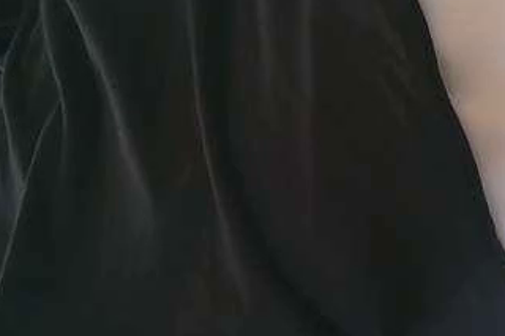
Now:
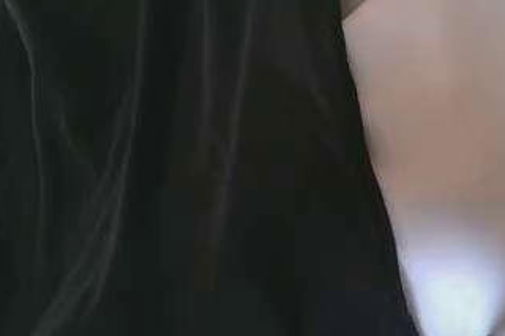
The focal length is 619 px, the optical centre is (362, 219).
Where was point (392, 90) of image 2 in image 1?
[464, 22]
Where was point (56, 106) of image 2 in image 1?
[105, 64]
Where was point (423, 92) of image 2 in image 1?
[497, 22]
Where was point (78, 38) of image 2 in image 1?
out of view
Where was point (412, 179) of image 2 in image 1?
[488, 109]
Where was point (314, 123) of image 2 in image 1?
[384, 60]
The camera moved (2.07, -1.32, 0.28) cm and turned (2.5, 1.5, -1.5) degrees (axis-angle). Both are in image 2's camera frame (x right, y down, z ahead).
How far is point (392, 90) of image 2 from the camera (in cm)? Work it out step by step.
Same point in image 1: (464, 22)
Lens distortion: small
Corrected for the turn = (464, 22) rotated by (-2.5, -1.5, 1.5) degrees = (451, 55)
Shift in x = 451 - 392 = 59 px
Pixels from centre = 451 - 362 = 89 px
Depth = (focal length * move right - pixels from centre * move ahead) / shift = (619 * 2.07 - 89 * 0.28) / 59 = (1281.33 - 24.92) / 59 = 1256.41 / 59 = 21.3 cm
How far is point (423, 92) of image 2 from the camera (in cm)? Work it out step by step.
Same point in image 1: (497, 22)
Lens distortion: small
Corrected for the turn = (497, 22) rotated by (-2.5, -1.5, 1.5) degrees = (483, 56)
Shift in x = 483 - 423 = 60 px
Pixels from centre = 483 - 362 = 121 px
Depth = (focal length * move right - pixels from centre * move ahead) / shift = (619 * 2.07 - 121 * 0.28) / 60 = (1281.33 - 33.88) / 60 = 1247.45 / 60 = 20.8 cm
